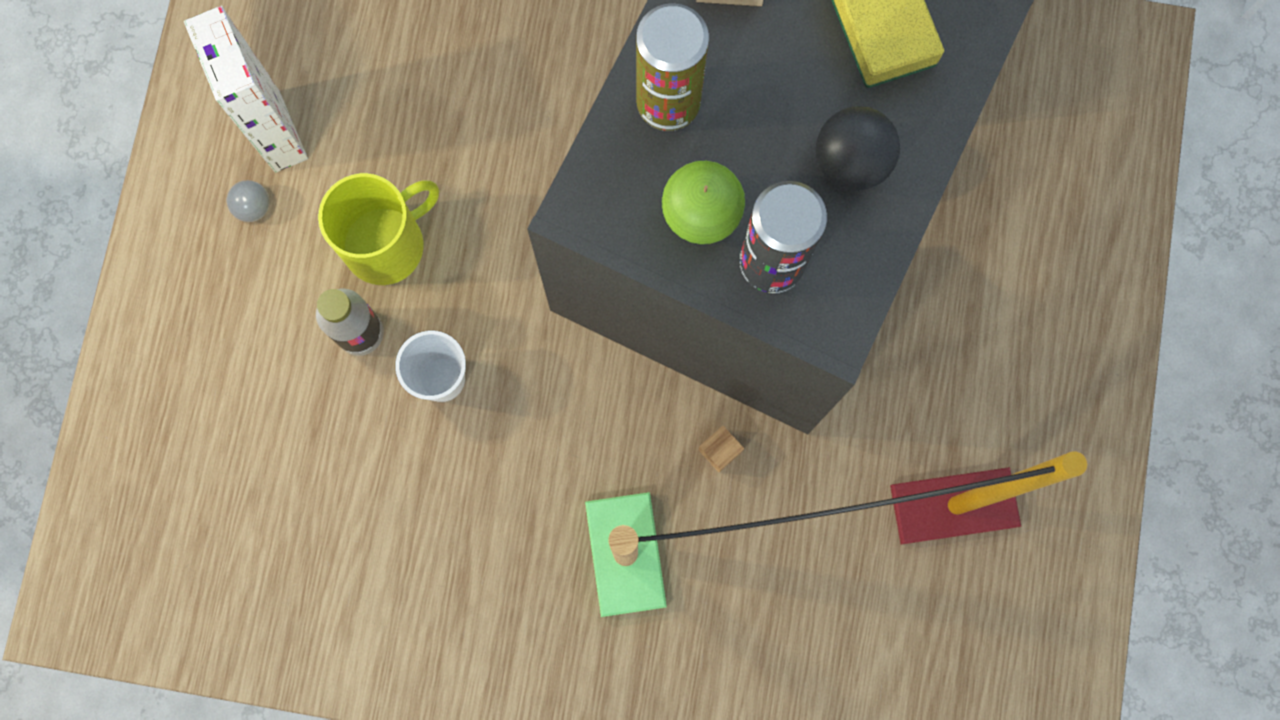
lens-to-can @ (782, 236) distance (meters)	0.98
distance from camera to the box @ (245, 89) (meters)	1.24
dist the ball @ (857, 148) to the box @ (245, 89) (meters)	0.56
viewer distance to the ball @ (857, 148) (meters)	1.06
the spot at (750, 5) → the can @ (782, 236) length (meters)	0.27
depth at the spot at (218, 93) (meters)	1.24
